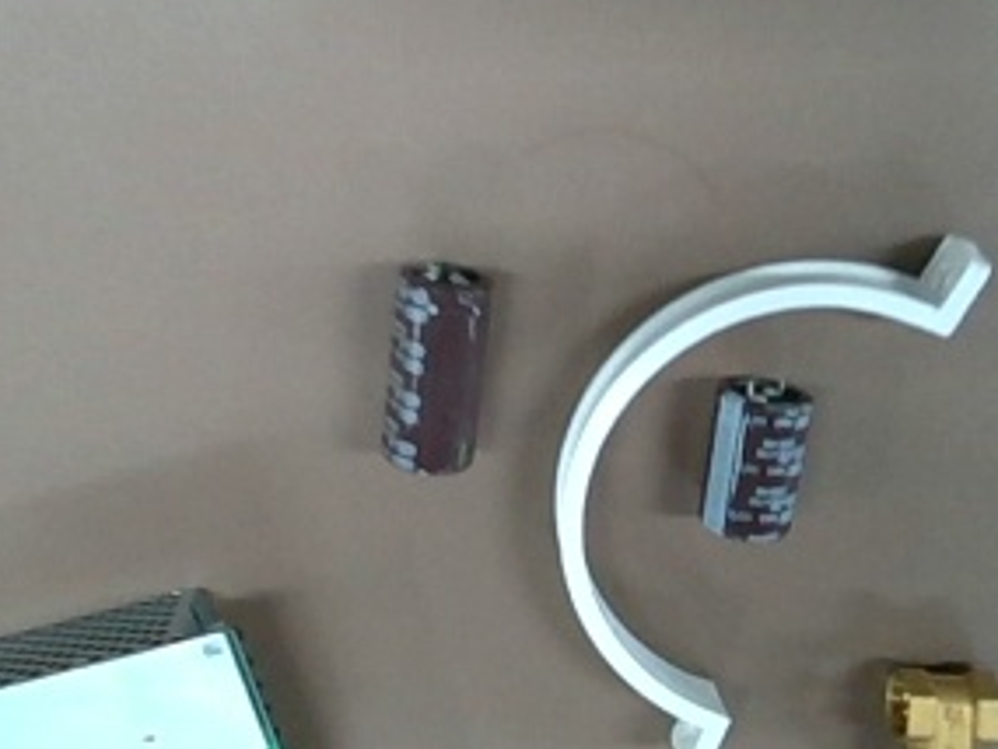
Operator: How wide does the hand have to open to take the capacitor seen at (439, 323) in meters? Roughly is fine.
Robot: 0.03
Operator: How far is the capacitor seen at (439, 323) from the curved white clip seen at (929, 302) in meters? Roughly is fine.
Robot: 0.15
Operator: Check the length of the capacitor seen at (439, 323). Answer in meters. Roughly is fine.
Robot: 0.07
